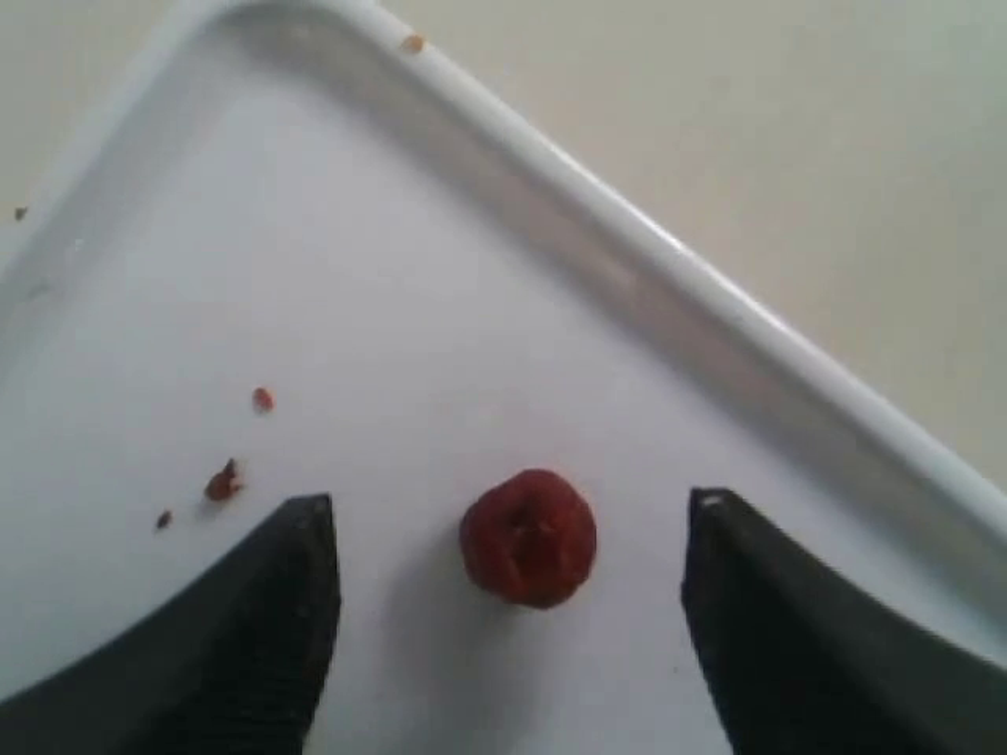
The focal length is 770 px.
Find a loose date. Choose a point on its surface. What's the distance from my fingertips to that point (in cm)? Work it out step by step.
Where the fingertips would meet: pixel (512, 548), depth ≈ 12.0 cm
Loose date: pixel (529, 537), depth ≈ 13.6 cm
Forward = object depth - fingertip depth = 13.6 - 12.0 = 1.6 cm
Right of the fingertips ≈ 0.3 cm
Down from the fingertips ≈ 0.2 cm
Distance = √(forward² + right² + down²) = √(1.6² + 0.3² + 0.2²) = 1.6 cm
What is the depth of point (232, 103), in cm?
16.1
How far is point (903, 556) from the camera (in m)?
0.15
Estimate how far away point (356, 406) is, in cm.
15.8
